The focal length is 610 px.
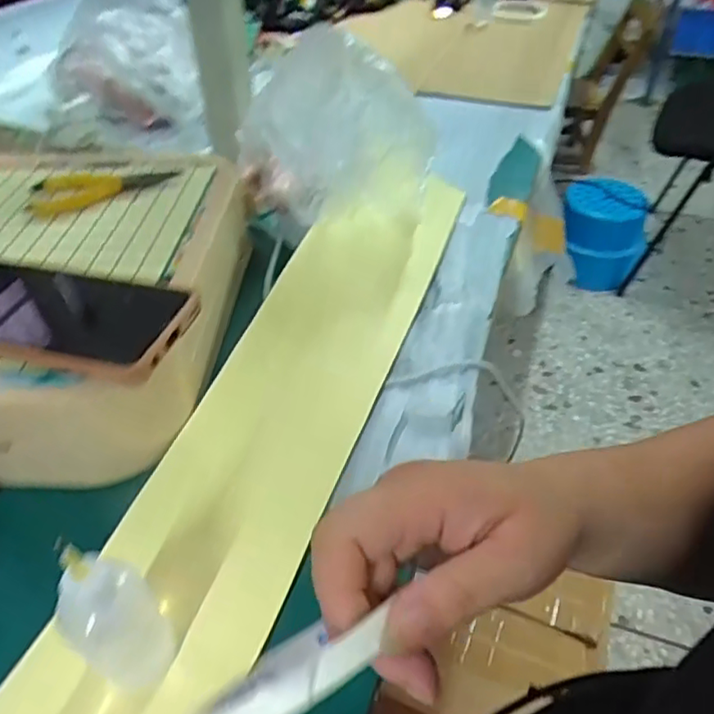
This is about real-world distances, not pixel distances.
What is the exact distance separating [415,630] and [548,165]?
622 millimetres

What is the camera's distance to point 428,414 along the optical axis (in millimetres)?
404

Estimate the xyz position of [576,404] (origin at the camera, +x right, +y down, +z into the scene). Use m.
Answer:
(0.499, 0.109, 1.383)

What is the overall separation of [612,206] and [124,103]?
1286mm

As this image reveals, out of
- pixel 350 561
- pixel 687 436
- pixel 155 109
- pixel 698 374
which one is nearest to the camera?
pixel 350 561

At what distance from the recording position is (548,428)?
1328 mm

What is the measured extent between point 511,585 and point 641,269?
5.546 feet

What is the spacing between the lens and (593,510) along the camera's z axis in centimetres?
25.6

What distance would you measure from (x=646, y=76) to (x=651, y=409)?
4.044ft

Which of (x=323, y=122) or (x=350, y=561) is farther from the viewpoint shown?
(x=323, y=122)

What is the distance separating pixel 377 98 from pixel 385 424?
23.5cm

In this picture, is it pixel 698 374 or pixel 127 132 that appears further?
pixel 698 374

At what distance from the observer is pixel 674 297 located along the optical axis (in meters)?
1.618

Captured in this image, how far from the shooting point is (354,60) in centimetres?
44.1

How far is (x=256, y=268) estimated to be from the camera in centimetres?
56.9

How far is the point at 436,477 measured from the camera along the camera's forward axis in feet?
0.778

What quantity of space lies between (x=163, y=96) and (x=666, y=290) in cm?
145.4

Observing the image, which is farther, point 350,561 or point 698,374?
point 698,374

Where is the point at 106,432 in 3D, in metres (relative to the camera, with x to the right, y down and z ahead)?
(-0.151, 0.046, 0.366)

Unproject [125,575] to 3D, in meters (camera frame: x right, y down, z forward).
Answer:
(-0.103, 0.097, 0.271)

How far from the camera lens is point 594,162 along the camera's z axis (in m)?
2.118

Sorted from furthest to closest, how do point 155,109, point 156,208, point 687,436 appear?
point 155,109
point 156,208
point 687,436

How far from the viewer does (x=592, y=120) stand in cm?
187.5
